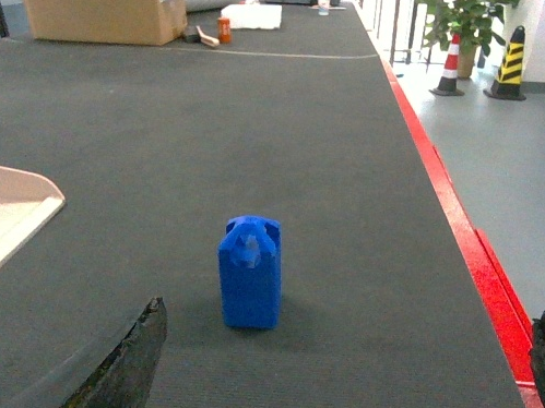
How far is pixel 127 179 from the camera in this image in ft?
2.07

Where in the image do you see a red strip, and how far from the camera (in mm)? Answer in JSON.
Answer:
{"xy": [463, 240], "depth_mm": 484}

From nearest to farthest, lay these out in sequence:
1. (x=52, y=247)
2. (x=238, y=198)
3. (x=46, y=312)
(x=46, y=312), (x=52, y=247), (x=238, y=198)

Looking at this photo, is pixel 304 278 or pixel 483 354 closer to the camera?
pixel 483 354

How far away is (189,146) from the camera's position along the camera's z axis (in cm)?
74.1

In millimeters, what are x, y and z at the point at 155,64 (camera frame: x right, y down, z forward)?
(-325, -390, 1242)

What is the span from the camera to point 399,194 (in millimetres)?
588

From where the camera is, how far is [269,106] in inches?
36.53

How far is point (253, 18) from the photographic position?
1.82 m

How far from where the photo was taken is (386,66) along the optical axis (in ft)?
4.13

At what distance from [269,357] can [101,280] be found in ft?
0.62

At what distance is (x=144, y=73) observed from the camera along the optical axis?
1152 millimetres

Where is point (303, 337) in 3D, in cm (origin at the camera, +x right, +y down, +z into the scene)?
(2.6, 11.1, 36.3)

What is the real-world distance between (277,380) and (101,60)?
1215 millimetres

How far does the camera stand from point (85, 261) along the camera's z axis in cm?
46.4

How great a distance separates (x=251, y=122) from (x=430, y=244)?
46.7 centimetres

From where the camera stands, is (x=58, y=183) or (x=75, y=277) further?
(x=58, y=183)

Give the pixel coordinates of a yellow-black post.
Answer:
[509, 59]

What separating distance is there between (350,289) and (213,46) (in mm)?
1259
